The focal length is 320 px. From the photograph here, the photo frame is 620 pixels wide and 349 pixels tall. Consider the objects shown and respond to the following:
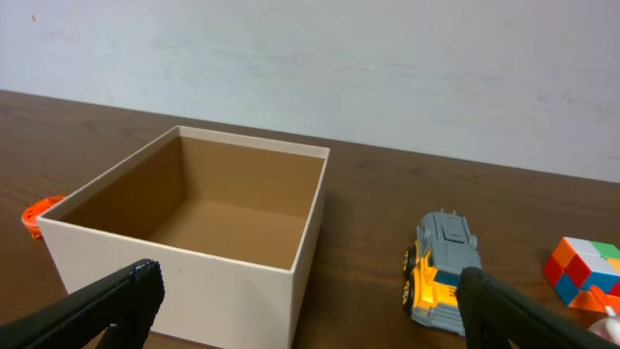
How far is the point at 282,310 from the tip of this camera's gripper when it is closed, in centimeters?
13.1

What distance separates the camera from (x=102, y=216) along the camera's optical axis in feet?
0.883

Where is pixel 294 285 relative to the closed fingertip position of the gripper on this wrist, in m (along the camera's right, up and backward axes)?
(-0.008, -0.037, -0.106)

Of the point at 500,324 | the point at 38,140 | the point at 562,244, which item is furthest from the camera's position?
the point at 38,140

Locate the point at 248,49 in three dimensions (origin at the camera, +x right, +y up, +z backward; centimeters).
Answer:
(-10.6, 22.3, -56.7)

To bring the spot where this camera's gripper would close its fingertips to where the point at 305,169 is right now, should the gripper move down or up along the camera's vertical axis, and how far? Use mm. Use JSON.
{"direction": "up", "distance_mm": 39}

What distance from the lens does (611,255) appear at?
0.307m

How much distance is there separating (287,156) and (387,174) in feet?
0.733

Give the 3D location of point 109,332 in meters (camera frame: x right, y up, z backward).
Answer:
(-0.049, -0.040, -0.078)

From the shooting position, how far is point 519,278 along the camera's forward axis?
13.27 inches

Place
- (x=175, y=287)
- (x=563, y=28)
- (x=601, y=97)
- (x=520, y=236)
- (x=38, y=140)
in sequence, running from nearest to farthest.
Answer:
1. (x=175, y=287)
2. (x=520, y=236)
3. (x=563, y=28)
4. (x=601, y=97)
5. (x=38, y=140)

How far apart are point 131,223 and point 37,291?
3.61 inches

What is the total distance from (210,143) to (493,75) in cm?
45.3

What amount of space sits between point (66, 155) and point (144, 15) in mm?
288

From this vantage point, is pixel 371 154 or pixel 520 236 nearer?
pixel 520 236

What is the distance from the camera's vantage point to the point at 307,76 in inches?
22.33

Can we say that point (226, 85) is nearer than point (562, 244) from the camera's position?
No

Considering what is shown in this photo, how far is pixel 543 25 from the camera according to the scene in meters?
0.459

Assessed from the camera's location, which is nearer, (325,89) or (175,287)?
(175,287)

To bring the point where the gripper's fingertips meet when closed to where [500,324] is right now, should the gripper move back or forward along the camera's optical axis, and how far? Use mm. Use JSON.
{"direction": "back", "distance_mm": 20}

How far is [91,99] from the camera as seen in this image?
691 mm

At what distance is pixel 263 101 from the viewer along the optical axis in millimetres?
609

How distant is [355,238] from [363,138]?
0.908ft

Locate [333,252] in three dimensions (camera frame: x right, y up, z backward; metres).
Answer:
(0.030, -0.088, -0.350)

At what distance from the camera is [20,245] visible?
320 millimetres

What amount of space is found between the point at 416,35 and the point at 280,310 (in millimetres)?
466

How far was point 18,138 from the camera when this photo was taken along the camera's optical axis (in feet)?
1.718
